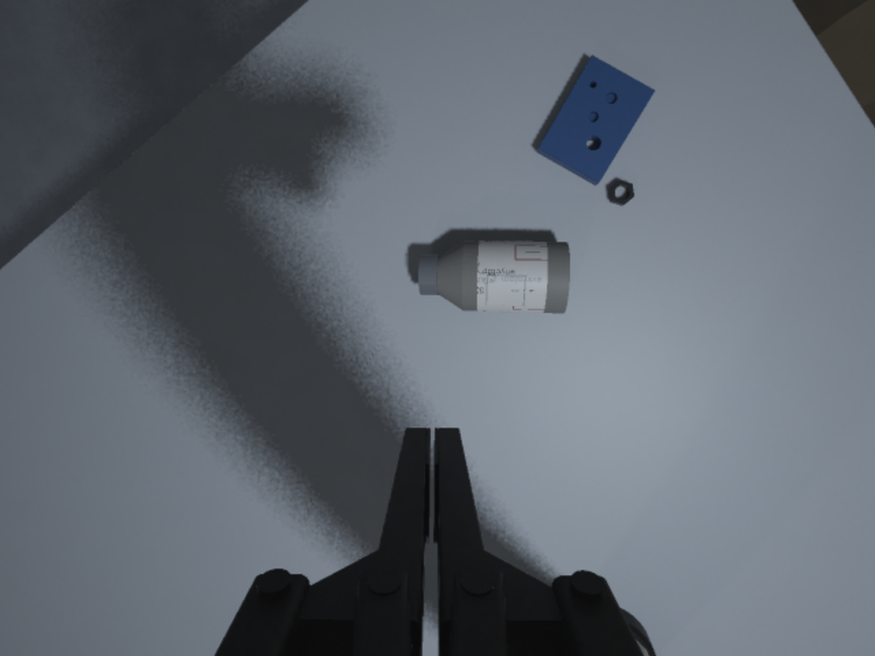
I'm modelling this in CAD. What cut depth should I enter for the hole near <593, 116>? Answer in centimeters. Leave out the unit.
0.5

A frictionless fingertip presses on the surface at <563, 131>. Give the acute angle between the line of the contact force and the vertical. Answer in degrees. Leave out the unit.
0

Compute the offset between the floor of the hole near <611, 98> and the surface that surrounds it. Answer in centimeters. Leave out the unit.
0.5

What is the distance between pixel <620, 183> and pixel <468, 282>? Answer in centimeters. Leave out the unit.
13.7

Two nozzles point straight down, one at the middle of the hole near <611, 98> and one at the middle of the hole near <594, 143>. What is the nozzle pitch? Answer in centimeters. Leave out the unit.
3.2

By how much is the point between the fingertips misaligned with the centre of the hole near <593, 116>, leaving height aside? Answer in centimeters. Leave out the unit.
17.2

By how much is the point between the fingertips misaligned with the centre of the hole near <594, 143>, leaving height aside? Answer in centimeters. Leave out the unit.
15.7

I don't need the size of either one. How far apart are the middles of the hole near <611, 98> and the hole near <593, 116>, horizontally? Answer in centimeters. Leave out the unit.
1.7

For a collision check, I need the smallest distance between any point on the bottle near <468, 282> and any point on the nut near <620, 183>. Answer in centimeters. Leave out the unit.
4.8

